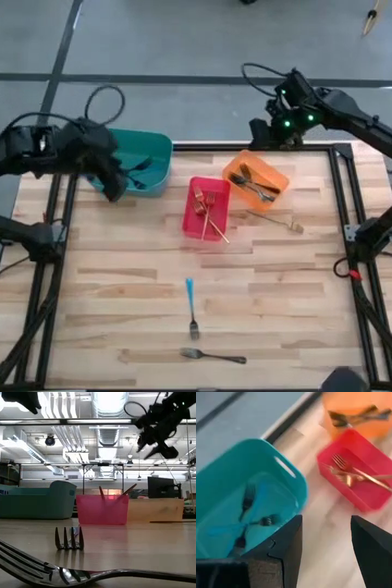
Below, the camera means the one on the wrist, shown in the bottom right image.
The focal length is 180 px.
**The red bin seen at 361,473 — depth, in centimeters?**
The red bin seen at 361,473 sits about 40.8 cm away.

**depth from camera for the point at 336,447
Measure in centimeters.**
It's roughly 45.6 cm from the lens.

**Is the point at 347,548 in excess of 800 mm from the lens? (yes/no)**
no

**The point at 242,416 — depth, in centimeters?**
162.2 cm, roughly.

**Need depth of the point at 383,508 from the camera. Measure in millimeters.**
Around 415 mm.

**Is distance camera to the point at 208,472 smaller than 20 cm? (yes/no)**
no

